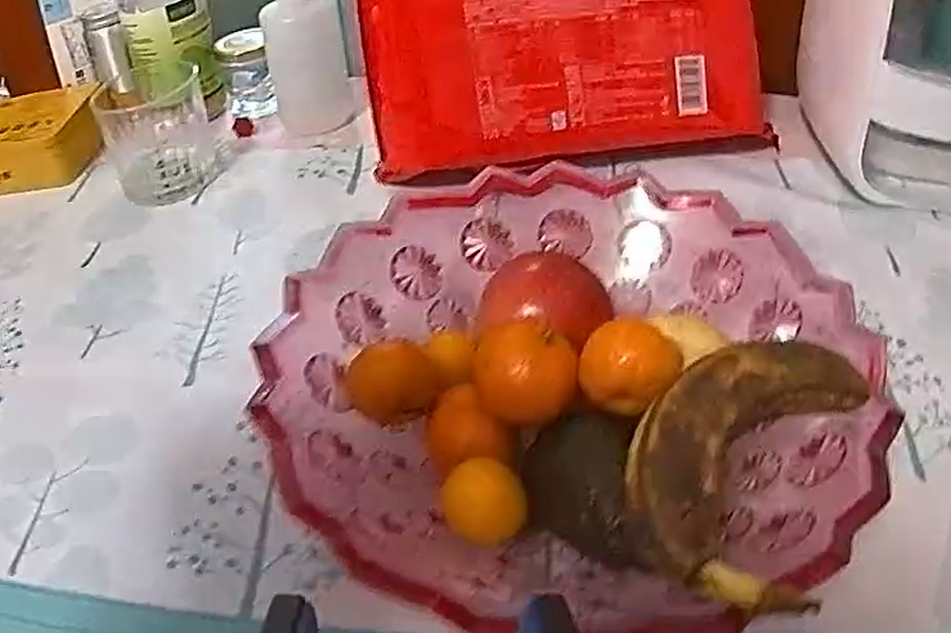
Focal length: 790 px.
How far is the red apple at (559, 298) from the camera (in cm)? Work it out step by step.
Physical size ≈ 5.9 cm
Edges: (486, 287), (611, 307)
Size in the image = √((611 - 486)² + (307 - 287)²) = 127 px
Depth = focal length · physical size / size in the image = 790 · 5.9 / 127 = 36.7 cm
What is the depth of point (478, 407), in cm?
33.1
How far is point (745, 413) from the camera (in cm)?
27.6
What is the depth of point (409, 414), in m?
0.339
